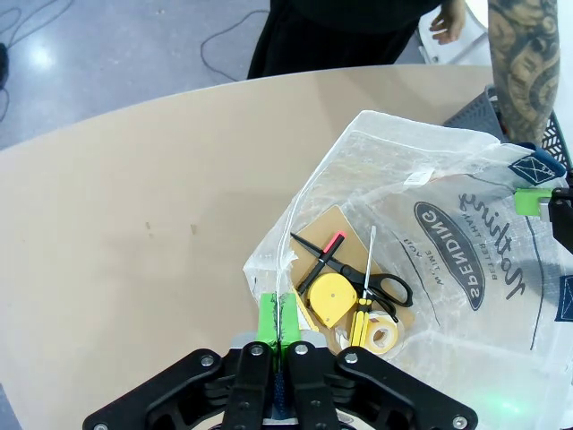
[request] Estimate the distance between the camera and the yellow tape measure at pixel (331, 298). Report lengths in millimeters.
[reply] I'd estimate 378 millimetres.
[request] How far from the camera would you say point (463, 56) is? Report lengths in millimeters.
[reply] Maybe 1075 millimetres.
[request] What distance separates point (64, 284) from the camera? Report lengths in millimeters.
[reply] Approximately 351 millimetres.
